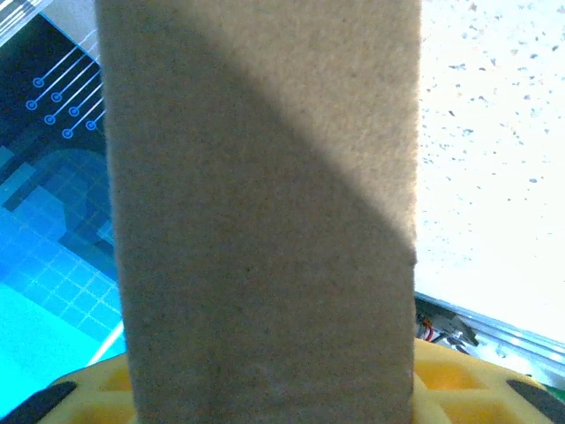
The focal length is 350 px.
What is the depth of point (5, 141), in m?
0.609
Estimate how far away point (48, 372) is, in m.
0.644
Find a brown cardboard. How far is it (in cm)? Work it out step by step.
Pixel: (265, 221)
Opposite edges: (113, 212), (414, 212)
Span in the image = 414 - 113 = 301 px
Physical span: about 4.6 cm
Depth = focal length * physical span / span in the image = 350 * 4.6 / 301 = 5.3 cm
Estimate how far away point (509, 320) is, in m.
0.311
